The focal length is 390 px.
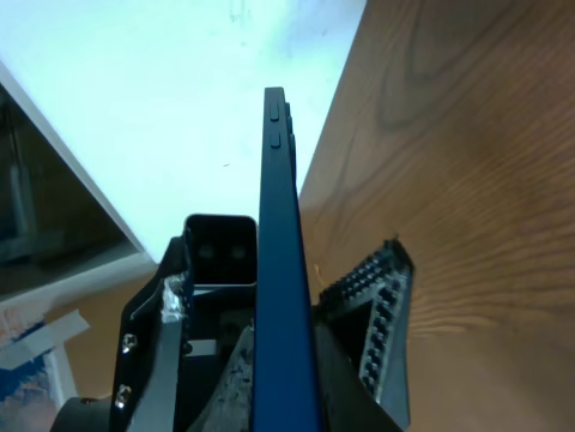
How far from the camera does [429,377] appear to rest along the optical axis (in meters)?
0.586

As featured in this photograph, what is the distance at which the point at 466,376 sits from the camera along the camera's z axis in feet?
1.612

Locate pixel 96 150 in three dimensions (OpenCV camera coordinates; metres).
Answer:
(-0.222, -0.076, 0.442)

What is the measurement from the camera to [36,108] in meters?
0.355

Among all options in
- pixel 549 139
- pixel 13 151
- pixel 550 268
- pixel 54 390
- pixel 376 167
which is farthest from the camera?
pixel 13 151

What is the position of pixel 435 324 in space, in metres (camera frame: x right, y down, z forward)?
(0.195, 0.143, 0.518)

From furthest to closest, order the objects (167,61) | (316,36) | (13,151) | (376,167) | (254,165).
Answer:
(13,151)
(254,165)
(376,167)
(316,36)
(167,61)

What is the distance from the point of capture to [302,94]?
1.682ft

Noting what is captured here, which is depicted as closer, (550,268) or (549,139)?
(549,139)

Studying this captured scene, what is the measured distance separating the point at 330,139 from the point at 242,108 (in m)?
0.184

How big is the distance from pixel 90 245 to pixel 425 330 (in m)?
0.706

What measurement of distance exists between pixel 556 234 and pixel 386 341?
23.7cm

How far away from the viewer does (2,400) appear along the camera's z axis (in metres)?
0.718

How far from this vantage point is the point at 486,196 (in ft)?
1.167

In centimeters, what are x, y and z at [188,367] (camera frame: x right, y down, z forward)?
(-4.6, 7.1, 17.9)

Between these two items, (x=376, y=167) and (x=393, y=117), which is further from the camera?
(x=376, y=167)

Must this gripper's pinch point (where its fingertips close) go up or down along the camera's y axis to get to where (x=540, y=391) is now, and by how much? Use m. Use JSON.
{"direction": "down", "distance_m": 0.134}

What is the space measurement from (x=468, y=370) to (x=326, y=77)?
405 mm

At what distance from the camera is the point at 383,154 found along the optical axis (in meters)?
0.490

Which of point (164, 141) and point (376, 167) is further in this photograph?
point (376, 167)

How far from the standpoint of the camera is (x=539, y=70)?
270mm

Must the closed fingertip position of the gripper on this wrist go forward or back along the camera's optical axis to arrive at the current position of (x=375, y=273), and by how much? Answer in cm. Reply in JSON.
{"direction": "forward", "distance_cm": 5.2}

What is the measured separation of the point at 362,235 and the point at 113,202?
38.6 centimetres

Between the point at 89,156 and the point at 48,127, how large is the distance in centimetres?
6.7

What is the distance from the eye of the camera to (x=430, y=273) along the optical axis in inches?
19.17

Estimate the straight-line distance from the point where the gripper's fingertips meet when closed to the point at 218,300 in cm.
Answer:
12.0

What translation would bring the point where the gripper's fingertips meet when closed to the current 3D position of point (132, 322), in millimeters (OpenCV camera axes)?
(-57, 7, 54)
